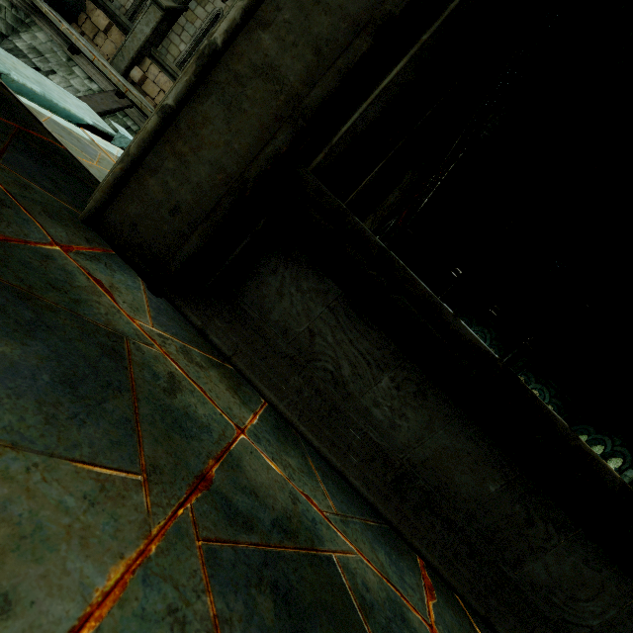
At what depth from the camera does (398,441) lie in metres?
1.73

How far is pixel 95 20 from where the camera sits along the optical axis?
10.2 metres

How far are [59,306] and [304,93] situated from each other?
1320 mm

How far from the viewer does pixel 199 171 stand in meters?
1.54

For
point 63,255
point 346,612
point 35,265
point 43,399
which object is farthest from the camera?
point 63,255

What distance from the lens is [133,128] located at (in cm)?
866

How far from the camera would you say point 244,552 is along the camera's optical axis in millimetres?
918

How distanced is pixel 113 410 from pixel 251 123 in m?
1.33

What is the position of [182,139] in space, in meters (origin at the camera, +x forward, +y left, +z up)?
(1.53, 0.65, 0.85)

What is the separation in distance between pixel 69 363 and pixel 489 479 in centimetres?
195

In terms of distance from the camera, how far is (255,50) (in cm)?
144

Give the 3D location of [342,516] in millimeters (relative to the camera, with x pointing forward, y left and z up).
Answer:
(1393, -115, -881)

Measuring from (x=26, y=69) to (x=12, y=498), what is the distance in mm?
5835

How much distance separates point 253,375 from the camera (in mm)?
1601

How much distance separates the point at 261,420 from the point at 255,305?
2.05 ft

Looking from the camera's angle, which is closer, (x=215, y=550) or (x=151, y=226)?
(x=215, y=550)

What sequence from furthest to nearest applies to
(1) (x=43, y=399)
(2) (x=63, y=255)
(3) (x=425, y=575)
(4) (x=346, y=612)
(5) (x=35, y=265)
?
(3) (x=425, y=575) → (2) (x=63, y=255) → (5) (x=35, y=265) → (4) (x=346, y=612) → (1) (x=43, y=399)

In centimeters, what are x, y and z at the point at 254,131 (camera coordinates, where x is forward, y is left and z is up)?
(148, 29, 87)

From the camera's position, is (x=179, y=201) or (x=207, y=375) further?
(x=179, y=201)

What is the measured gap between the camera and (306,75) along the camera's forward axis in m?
1.42

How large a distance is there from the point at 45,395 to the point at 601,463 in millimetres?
2167

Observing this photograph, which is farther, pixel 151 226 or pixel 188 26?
pixel 188 26

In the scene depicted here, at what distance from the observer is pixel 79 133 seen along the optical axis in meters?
4.04
